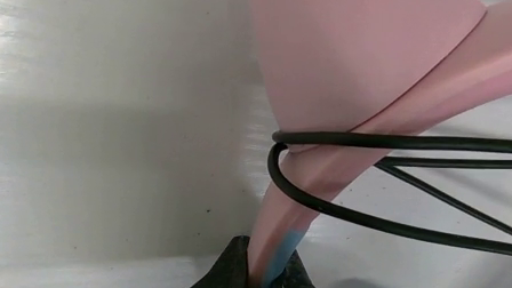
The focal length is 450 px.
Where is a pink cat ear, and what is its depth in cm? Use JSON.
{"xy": [356, 20], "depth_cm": 8.3}
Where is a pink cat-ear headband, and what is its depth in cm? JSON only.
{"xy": [373, 47], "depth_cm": 8.3}
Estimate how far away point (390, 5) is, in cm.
8.2
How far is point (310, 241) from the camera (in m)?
0.164
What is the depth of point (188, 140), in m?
0.128
